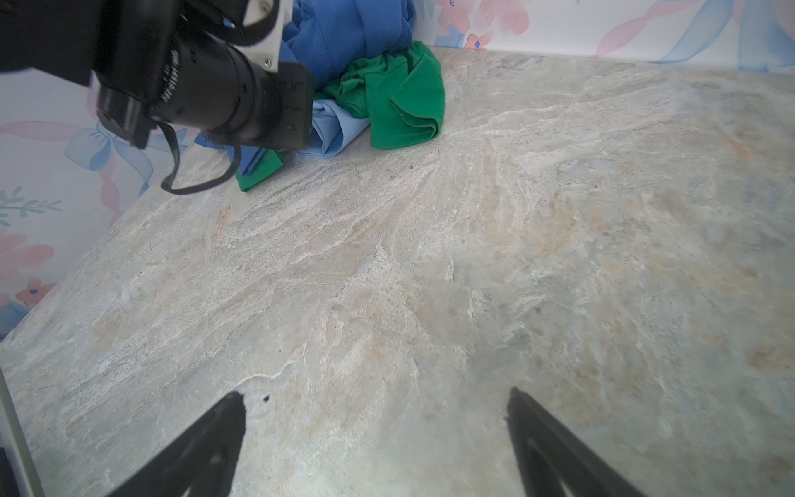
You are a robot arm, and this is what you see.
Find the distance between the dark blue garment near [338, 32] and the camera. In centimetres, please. 35.3cm
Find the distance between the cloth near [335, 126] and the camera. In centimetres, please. 35.6cm
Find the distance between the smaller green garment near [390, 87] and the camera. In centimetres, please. 33.6cm
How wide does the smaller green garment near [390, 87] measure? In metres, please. 0.118m
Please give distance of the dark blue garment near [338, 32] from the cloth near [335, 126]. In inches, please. 4.4in
